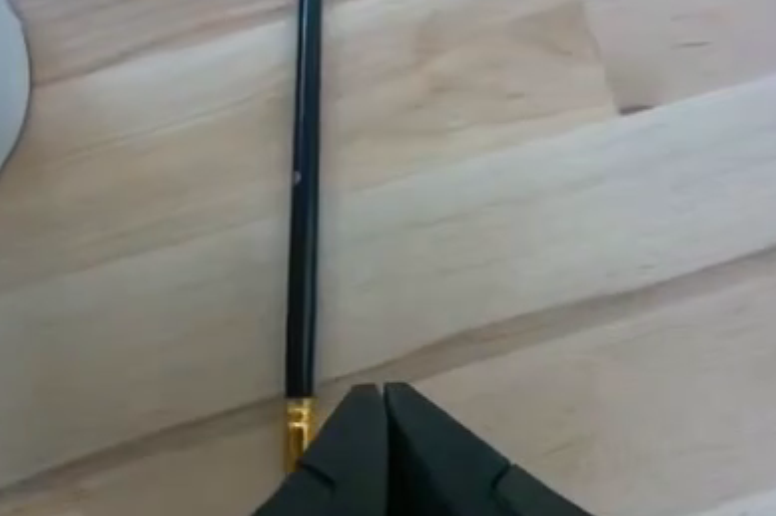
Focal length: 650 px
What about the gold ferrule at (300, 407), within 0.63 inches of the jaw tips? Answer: No
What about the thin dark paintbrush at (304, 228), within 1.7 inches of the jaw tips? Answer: No
